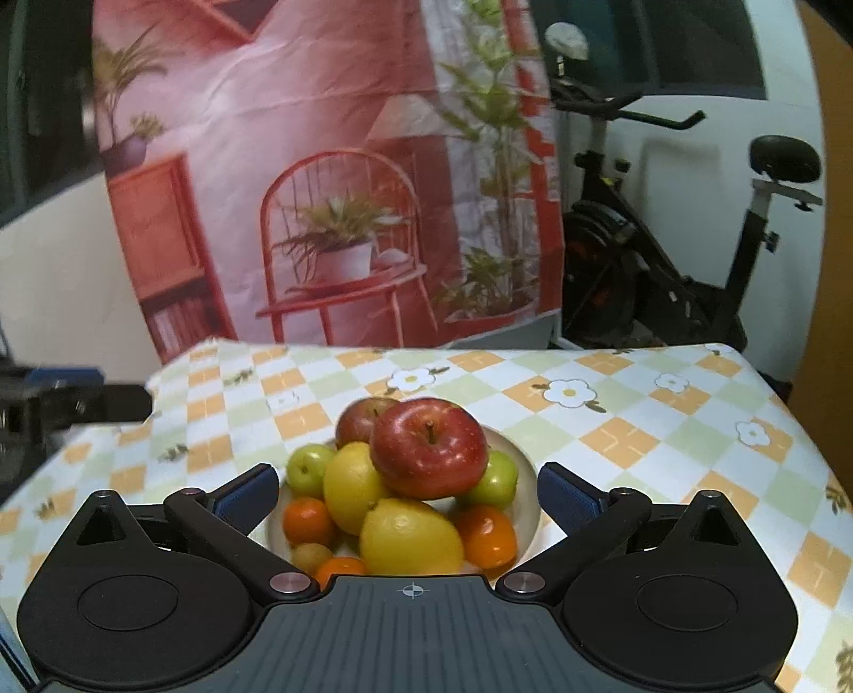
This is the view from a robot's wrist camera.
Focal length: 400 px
Prompt: Hey, can you tell me if the large red apple near (427, 446) is wider than 150 millimeters? Format: JSON
Response: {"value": false}

Prompt: As the camera sees it, how much left or right, up or down, and forward or back does the fruit bowl near (525, 516) need to travel to get to the green apple near (496, 489)? [mm] Count right and down and forward as positive. Format: JSON
Response: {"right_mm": -23, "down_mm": -21, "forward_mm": -4}

Prompt: Work out the camera-relative left/right, up/down and forward/back move that takes the green apple near (496, 489) to the spot where the large red apple near (427, 446) is. [mm] Use signs: + is right and down and forward. Format: JSON
Response: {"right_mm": -45, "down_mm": -35, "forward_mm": -30}

